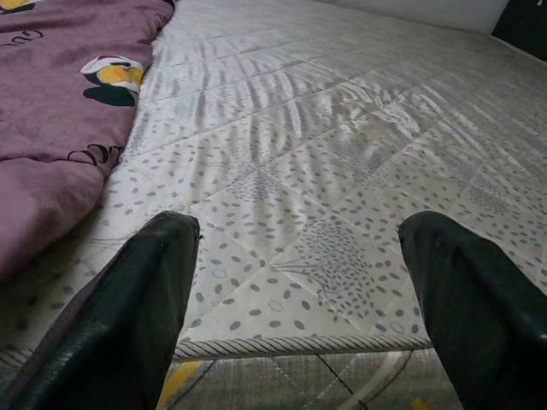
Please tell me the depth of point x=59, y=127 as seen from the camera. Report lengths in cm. Around 33.1 cm.
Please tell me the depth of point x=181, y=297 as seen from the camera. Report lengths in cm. Around 8.9 cm.
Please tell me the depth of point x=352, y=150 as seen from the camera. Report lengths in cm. Around 45.7 cm.
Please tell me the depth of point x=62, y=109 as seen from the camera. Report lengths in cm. Around 36.0 cm.
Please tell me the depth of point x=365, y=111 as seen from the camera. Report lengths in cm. Around 56.6 cm.
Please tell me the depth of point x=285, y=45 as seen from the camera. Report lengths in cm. Around 75.9 cm.
